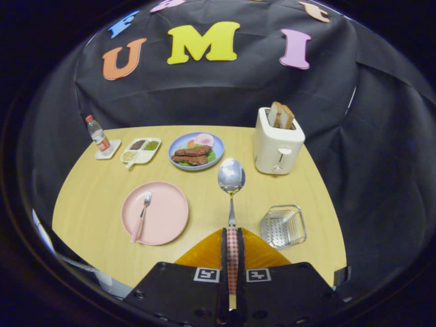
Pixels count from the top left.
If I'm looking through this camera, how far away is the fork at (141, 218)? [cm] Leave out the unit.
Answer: 33.2
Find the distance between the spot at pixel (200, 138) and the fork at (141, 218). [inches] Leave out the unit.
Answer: 16.1
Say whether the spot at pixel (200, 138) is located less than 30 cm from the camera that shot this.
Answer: no
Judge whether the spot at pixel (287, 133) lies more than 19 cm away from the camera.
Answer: yes
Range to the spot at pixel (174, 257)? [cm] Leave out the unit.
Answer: 26.7
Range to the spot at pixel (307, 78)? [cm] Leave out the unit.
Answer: 52.5
